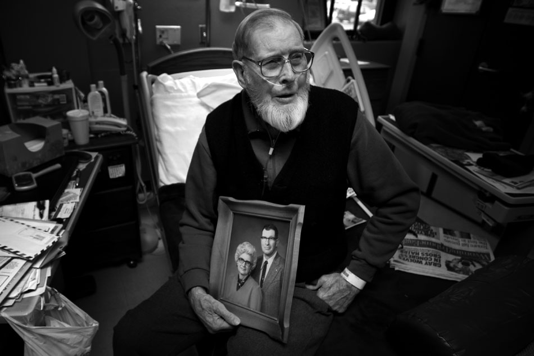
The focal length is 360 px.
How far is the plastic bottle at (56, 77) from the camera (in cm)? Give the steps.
Edge pixels: (53, 66), (57, 85)
Actual span across the view: about 9.3 cm
Span in the image = sqrt((57 - 53)^2 + (85 - 66)^2) = 19 px
Distance = focal length * actual span / span in the image = 360 * 9.3 / 19 = 176.2 cm
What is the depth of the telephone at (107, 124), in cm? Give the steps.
Edge pixels: (89, 124), (128, 124)
Actual span across the view: about 19.9 cm
Span in the image = 128 - 89 = 39 px
Distance = focal length * actual span / span in the image = 360 * 19.9 / 39 = 183.7 cm
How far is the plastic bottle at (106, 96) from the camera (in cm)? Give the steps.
Edge pixels: (99, 80), (111, 113)
Actual span across the view: about 18.6 cm
Span in the image = sqrt((111 - 99)^2 + (113 - 80)^2) = 35 px
Distance = focal length * actual span / span in the image = 360 * 18.6 / 35 = 191.3 cm
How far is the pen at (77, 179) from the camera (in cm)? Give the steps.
Edge pixels: (77, 168), (76, 188)
Actual span across the view: about 8.1 cm
Span in the image = sqrt((77 - 76)^2 + (188 - 168)^2) = 20 px
Distance = focal length * actual span / span in the image = 360 * 8.1 / 20 = 145.8 cm
